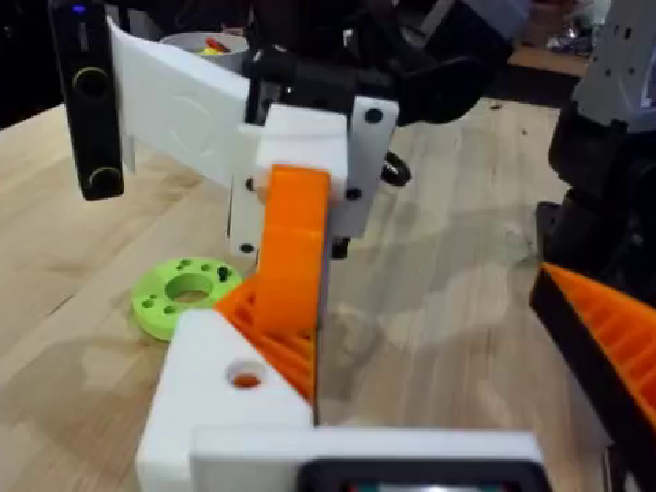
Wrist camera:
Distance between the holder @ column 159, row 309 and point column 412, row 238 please Approx. 10.5in.
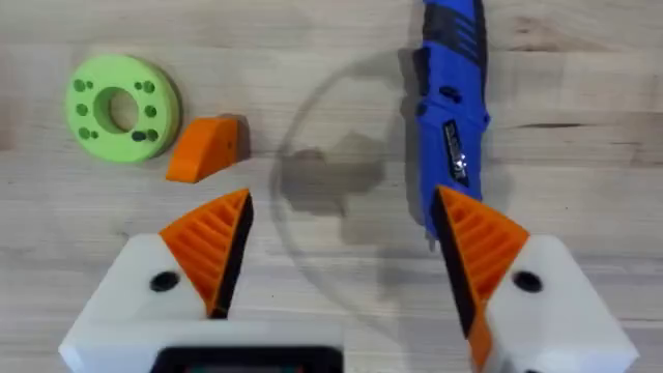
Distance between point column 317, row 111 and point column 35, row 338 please Approx. 14.2in.
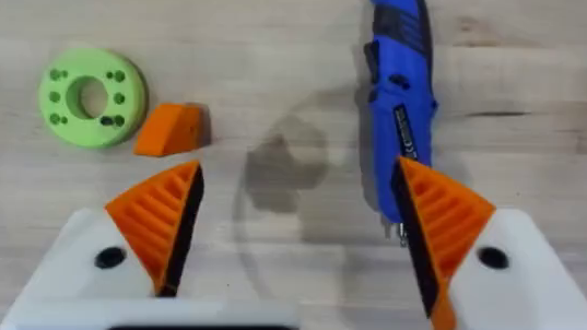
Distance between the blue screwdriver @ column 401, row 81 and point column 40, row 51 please Approx. 12.7in.
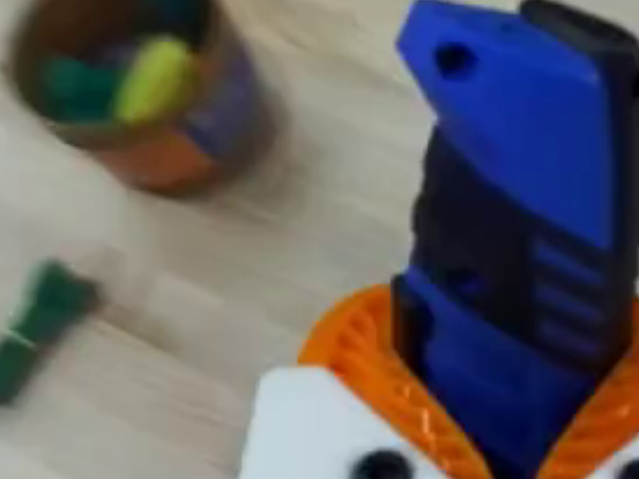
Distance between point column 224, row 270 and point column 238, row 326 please Approx. 1.6in.
